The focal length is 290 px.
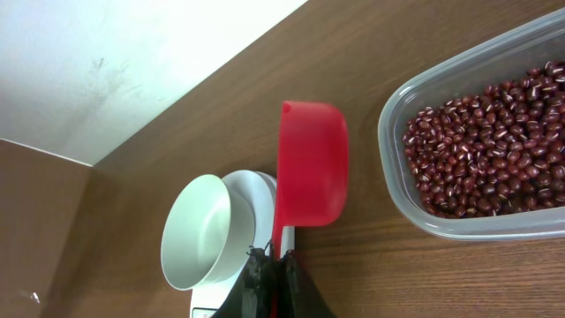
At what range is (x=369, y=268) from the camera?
252mm

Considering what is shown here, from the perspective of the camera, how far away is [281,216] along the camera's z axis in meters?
0.10

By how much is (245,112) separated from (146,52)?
0.888 feet

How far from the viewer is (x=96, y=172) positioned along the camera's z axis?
3.062ft

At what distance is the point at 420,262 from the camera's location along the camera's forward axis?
22.8 cm

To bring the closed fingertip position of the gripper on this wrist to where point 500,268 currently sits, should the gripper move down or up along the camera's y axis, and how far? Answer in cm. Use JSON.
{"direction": "down", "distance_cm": 4.1}

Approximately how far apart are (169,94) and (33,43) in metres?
0.26

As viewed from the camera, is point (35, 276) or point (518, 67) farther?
point (35, 276)

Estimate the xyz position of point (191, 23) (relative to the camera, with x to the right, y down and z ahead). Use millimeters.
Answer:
(-162, -246, 517)

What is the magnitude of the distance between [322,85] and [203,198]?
0.21 metres

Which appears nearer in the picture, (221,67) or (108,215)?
(221,67)

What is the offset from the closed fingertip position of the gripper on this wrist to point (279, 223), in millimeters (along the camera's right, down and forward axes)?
(0, -13, 2)

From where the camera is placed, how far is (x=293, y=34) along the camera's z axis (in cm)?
47.0

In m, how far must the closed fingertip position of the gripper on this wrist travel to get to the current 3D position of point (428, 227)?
0.11

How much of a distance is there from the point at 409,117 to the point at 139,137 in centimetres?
74.6

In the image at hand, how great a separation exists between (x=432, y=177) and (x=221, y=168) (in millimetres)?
332

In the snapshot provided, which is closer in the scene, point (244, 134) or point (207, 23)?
point (244, 134)

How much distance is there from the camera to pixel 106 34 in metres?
0.54

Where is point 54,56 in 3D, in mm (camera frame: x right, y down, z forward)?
(-464, -211, 583)

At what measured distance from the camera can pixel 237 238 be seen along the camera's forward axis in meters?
0.27

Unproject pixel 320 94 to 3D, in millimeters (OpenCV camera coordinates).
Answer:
(54, -85, 377)

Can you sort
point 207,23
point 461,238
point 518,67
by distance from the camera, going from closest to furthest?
1. point 461,238
2. point 518,67
3. point 207,23

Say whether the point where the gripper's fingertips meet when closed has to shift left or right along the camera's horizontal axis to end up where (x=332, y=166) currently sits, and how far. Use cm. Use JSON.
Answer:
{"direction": "right", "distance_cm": 1.7}

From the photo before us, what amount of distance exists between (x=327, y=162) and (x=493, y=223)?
0.369ft

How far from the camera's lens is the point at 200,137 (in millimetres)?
549

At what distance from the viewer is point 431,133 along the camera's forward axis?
0.21m

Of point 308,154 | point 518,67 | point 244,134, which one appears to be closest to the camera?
point 308,154
